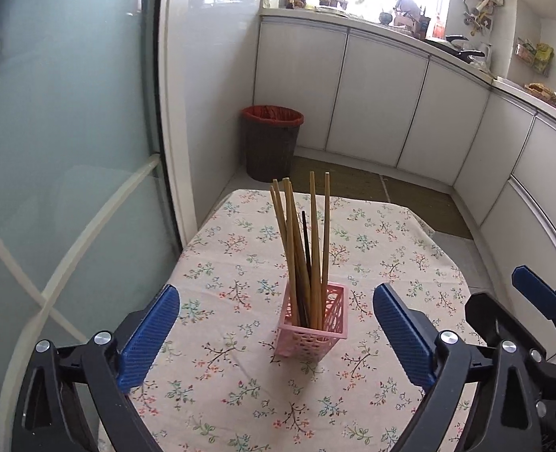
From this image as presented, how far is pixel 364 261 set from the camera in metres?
0.464

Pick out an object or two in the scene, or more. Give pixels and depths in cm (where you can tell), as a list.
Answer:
- basket (312, 332): 24.4 cm
- bin (272, 143): 95.9 cm
- glass door (50, 158)

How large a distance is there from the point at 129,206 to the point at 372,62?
1113 millimetres

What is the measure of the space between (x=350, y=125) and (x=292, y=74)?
37.9 cm

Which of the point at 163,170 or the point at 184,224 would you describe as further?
the point at 184,224

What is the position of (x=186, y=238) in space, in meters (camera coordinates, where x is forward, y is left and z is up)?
(0.470, 0.183, -0.025)

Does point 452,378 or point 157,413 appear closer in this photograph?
point 452,378

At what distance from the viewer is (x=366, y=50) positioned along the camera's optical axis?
2.750 ft

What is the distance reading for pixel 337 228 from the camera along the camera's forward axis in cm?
51.8

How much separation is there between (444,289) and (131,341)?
21.34 inches

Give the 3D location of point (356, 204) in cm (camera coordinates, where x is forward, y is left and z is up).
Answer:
(57.5, -19.0, 5.1)

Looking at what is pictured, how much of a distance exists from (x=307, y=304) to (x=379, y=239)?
29.4 cm

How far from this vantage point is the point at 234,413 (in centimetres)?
24.4

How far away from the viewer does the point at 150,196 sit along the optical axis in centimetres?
33.8

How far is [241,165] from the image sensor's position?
1189 mm

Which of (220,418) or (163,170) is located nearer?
(220,418)

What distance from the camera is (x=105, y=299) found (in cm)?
24.1

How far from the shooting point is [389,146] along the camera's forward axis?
1.131 meters
